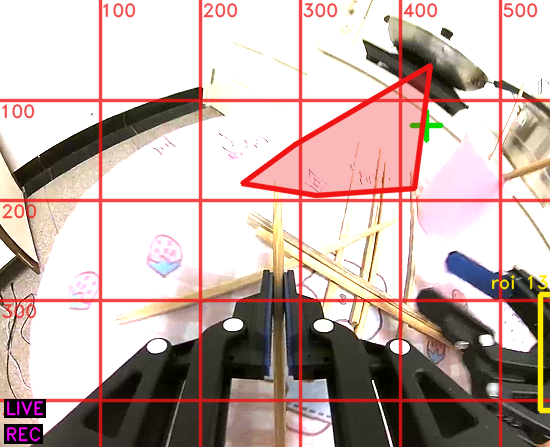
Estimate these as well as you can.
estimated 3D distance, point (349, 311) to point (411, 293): 6.6 centimetres
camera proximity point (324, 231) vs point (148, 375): Point (148, 375)
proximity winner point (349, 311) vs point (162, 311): Point (162, 311)
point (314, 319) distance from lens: 8.6 centimetres
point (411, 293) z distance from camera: 18.3 centimetres
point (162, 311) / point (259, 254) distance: 7.9 centimetres
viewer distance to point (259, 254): 17.6 centimetres
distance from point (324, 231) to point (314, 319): 12.4 centimetres
